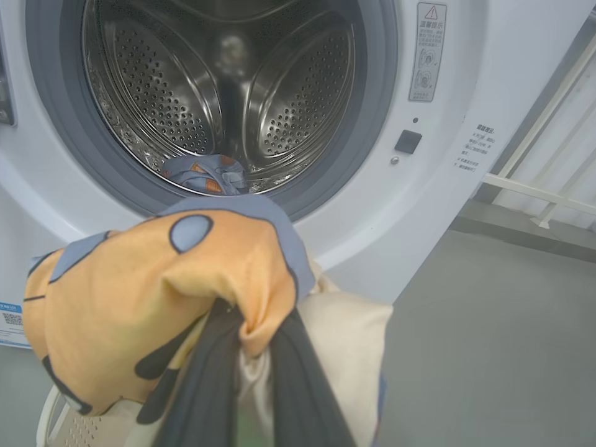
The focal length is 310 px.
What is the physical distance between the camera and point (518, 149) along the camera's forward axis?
122.2cm

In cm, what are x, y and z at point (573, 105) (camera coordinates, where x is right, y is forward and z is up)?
(100.2, 114.9, 42.8)

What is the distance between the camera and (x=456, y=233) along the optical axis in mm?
1245

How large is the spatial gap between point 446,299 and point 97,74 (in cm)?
93.5

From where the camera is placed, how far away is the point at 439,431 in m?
0.555

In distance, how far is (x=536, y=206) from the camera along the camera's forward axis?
1394 millimetres

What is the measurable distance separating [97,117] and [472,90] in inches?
15.11

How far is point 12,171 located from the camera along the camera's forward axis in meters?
0.265

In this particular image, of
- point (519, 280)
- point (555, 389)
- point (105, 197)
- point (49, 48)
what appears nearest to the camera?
point (49, 48)

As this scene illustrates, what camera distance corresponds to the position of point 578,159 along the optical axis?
1.267 m

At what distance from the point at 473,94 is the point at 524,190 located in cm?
126.6

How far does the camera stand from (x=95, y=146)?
27.6 cm

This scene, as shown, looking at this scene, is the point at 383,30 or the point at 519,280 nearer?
the point at 383,30

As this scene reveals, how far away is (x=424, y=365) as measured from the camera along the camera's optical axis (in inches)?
26.24

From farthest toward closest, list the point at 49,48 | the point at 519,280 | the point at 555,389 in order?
the point at 519,280
the point at 555,389
the point at 49,48

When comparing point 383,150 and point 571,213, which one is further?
point 571,213

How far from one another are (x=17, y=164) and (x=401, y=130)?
1.272ft

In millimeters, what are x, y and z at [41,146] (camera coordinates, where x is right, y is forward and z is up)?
(-249, 262, 75)

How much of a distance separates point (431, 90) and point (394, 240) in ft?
0.539

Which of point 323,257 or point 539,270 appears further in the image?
point 539,270

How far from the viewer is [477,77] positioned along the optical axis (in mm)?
275

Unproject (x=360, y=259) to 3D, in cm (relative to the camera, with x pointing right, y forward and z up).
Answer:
(7.5, 38.0, -4.4)

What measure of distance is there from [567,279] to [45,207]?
62.55 inches
